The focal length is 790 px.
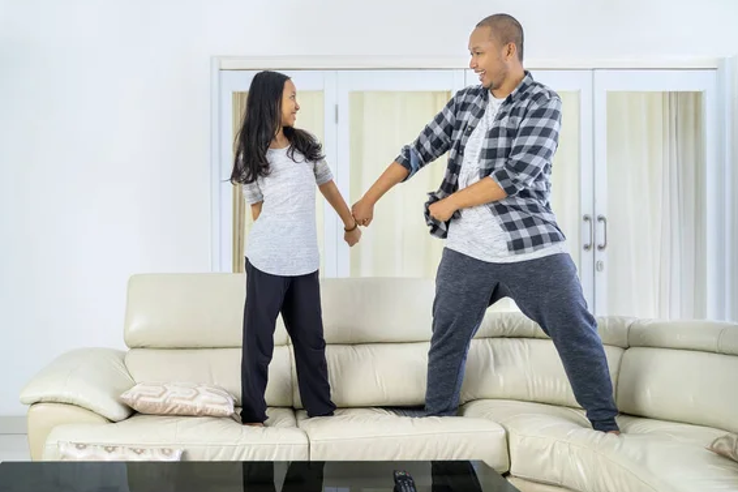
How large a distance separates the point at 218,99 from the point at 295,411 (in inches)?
83.2

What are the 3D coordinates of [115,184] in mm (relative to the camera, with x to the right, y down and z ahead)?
(-1363, -329, 4225)

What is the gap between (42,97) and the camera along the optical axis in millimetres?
4191

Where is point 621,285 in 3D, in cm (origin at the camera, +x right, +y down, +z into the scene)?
(142, 22, 446)

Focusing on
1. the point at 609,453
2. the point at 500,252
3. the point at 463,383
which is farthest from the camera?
the point at 463,383

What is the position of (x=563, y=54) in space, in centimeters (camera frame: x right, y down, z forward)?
(107, -105, 432)

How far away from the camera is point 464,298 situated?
250 centimetres

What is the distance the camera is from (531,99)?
250cm

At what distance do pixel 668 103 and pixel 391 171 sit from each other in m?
2.37

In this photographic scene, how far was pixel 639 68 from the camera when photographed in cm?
444

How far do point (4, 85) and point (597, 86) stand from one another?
323 cm

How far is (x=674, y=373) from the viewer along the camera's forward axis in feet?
8.40

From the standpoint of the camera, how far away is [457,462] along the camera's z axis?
190cm

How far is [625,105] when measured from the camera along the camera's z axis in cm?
445

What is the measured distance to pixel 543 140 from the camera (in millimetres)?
2433

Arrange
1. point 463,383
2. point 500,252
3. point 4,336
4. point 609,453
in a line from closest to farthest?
point 609,453
point 500,252
point 463,383
point 4,336

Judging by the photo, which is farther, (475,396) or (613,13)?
(613,13)

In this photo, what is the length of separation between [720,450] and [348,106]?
292 cm

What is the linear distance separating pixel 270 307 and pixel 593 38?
2.70m

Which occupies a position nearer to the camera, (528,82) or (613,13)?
(528,82)

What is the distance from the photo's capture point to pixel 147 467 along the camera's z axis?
182cm

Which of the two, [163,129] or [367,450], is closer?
[367,450]

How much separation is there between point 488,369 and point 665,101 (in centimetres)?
237
